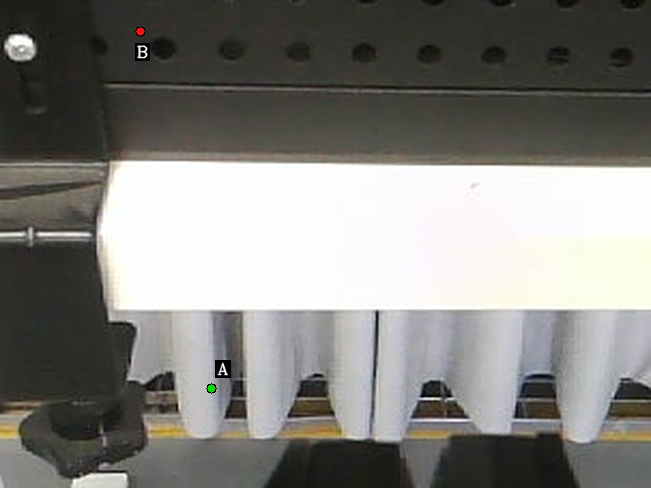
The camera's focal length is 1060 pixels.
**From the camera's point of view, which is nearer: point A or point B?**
point B

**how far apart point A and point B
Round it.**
104 centimetres

